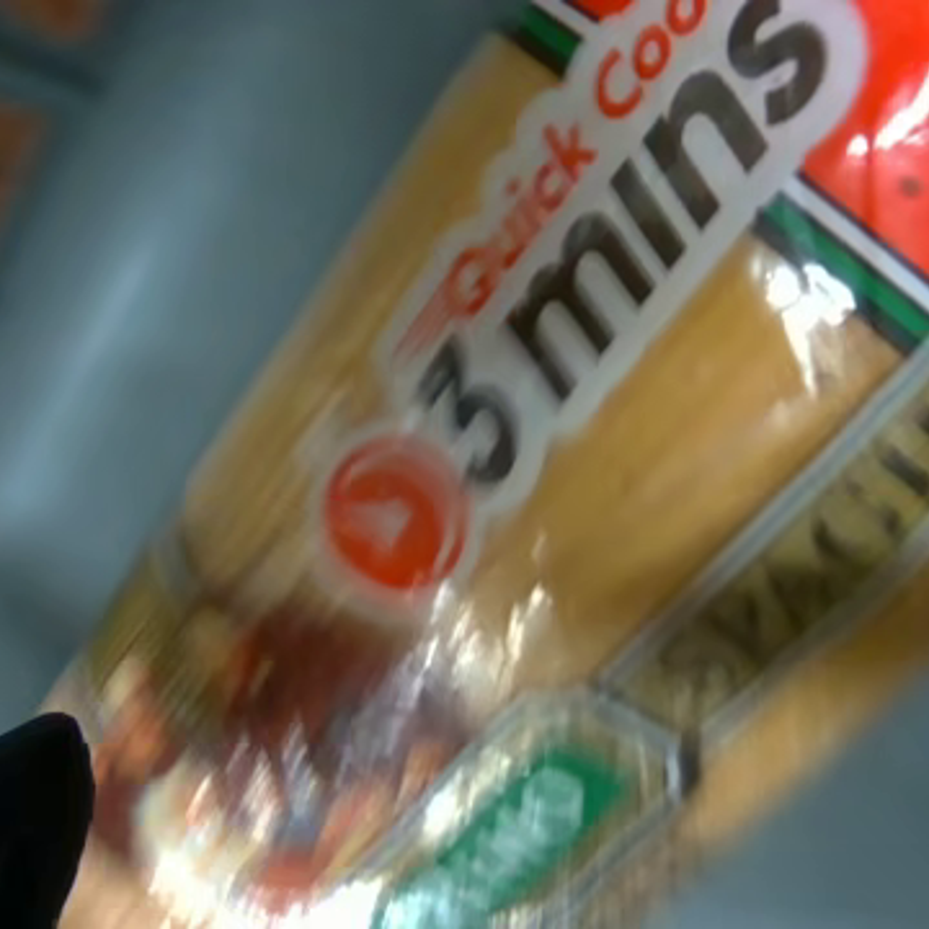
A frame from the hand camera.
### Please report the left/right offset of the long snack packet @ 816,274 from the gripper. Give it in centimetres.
Measured sideways from the fingers, the position of the long snack packet @ 816,274 is 3.0 cm to the right.

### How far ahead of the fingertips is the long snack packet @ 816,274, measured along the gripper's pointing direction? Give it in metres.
Along the tool axis, the long snack packet @ 816,274 sits beyond the tool tip by 0.013 m.

